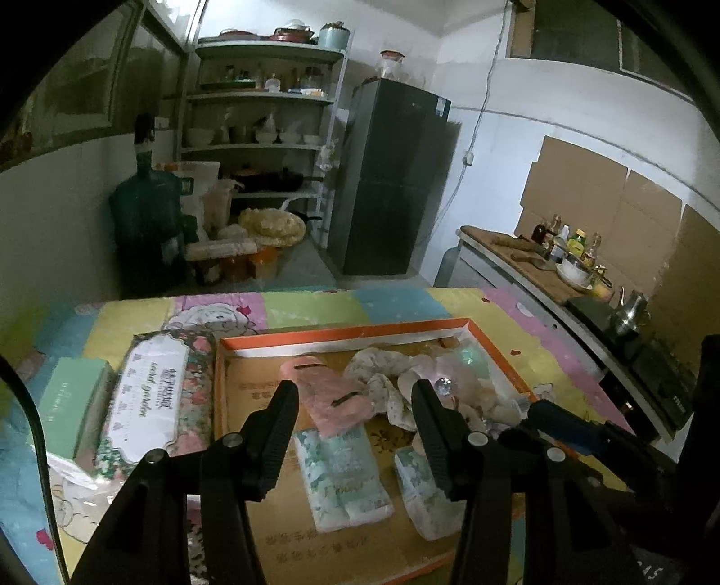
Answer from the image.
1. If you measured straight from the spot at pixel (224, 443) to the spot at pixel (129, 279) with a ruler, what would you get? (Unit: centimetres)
99.0 centimetres.
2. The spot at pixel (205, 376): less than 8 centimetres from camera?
No.
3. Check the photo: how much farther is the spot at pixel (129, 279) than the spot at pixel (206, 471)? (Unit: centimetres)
64.6 centimetres.
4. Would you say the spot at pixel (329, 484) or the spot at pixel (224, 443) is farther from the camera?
The spot at pixel (329, 484).
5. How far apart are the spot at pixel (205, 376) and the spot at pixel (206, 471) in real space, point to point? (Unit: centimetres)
14.0 centimetres.
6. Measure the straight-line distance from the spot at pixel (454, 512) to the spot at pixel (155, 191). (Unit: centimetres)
97.7 centimetres.
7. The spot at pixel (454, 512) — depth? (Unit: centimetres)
14.5 centimetres.
